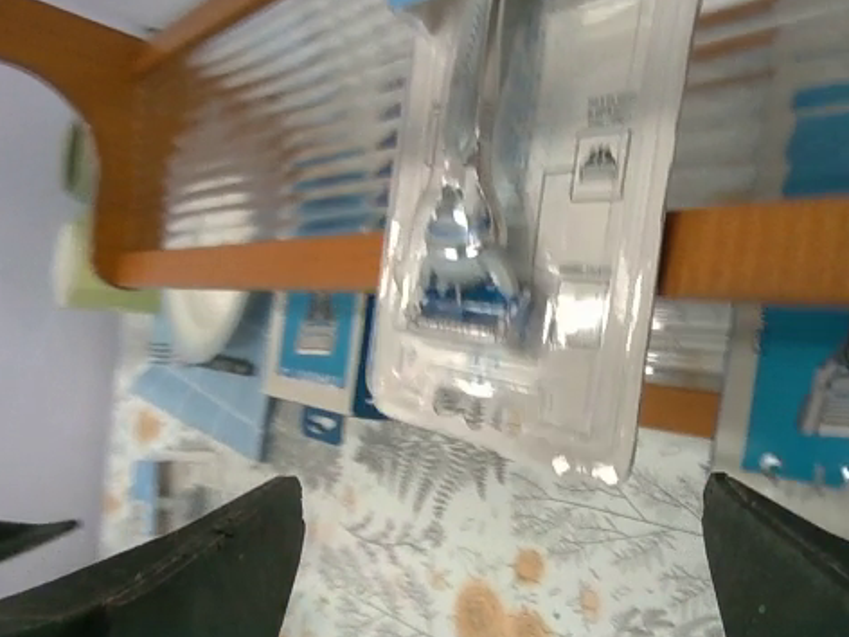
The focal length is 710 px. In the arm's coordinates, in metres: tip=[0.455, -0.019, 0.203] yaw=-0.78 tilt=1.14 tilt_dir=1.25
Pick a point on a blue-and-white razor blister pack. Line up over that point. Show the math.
Blue-and-white razor blister pack: pixel (538, 137)
Spot straight below the gripper: (581, 489)
Offset right in the picture: about -0.008 m
Offset up in the picture: about 0.088 m
Picture right, in the arm's axes = (cos(yaw), sin(yaw)) = (cos(-0.78), sin(-0.78)) = (0.711, -0.703)
Picture up, in the arm's axes = (-sin(yaw), cos(yaw)) = (0.703, 0.711)
Move = offset right * picture right + offset up * picture up = -0.008 * (0.711, -0.703) + 0.088 * (0.703, 0.711) = (0.056, 0.068) m
Target = tip + move = (0.455, -0.019) + (0.056, 0.068) = (0.511, 0.049) m
Length of the move = sqrt(0.056^2 + 0.068^2) = 0.088 m
Lined up before the move (within 0.02 m)? 0.088 >= 0.02, so no
